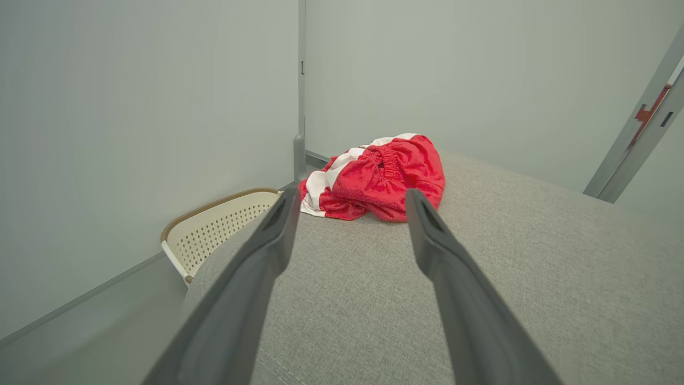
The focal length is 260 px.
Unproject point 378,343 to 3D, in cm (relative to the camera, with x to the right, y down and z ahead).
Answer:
(3.0, 13.0, 20.9)

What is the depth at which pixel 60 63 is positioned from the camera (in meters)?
0.353

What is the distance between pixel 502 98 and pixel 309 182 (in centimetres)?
63.5

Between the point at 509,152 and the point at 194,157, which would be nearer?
the point at 194,157

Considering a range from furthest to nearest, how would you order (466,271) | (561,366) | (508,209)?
(508,209), (561,366), (466,271)

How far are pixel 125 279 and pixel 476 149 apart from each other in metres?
0.966

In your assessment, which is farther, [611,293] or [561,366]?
[611,293]

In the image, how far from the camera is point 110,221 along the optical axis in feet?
1.606

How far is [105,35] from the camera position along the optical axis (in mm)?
383

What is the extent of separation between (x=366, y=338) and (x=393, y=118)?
76.5 centimetres

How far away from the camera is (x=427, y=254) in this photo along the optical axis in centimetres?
8.1

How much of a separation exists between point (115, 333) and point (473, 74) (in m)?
1.035

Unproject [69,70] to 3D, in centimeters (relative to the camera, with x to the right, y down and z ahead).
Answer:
(-40.7, -16.9, 36.5)

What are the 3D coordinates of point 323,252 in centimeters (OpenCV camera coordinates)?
(-2.0, 7.2, 27.7)

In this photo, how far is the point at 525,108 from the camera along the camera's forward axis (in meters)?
0.678

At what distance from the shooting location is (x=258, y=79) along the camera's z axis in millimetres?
637

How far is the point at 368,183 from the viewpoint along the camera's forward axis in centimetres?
30.6

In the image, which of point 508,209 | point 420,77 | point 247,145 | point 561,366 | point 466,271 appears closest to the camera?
point 466,271

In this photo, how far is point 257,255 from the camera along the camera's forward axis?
7.4 centimetres

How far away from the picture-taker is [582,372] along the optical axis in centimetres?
19.0

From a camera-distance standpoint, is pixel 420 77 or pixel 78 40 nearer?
pixel 78 40

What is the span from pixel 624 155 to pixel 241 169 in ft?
3.185

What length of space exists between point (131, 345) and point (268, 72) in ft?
2.177
